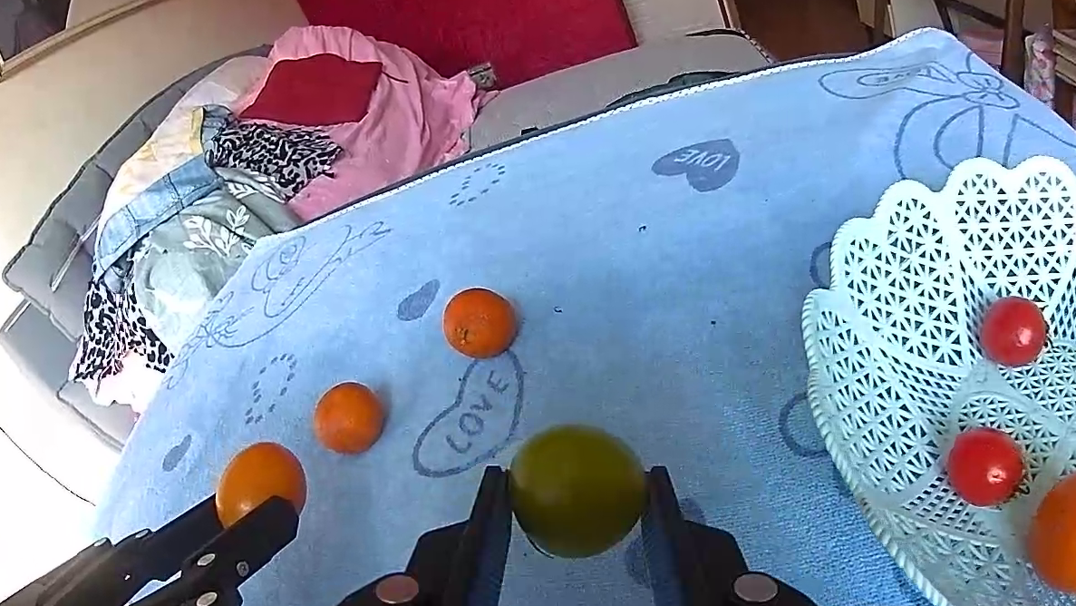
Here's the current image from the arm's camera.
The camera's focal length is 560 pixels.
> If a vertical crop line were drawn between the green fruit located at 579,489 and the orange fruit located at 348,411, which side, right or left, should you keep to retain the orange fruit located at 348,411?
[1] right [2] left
2
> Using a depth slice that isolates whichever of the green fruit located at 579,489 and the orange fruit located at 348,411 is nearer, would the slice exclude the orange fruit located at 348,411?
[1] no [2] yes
2
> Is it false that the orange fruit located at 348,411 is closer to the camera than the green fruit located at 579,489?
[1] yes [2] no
1
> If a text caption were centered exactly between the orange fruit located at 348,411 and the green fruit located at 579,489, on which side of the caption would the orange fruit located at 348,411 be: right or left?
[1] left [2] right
1
